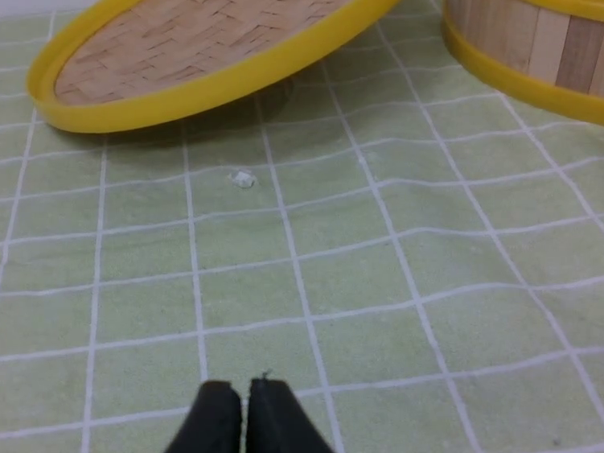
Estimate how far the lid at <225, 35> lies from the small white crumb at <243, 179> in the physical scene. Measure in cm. 14.0 centimetres.
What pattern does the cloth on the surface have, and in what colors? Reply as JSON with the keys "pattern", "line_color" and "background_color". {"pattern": "grid", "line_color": "white", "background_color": "pale green"}
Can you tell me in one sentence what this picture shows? A round woven piece with a yellow rim and part of a second yellow-rimmed object sit on a pale green cloth with white lines, with dark gripper tips at the bottom edge.
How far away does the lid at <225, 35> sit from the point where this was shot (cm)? 49.2 centimetres.
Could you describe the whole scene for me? A pale green cloth with a white checked grid covers the surface, and a small white bit lies on it. At the top left is a round, tilted woven piece with a thick yellow rim, and at the top right is part of a round-sided object with light brown sides and yellow edging. The dark tips of a gripper poke in at the bottom.
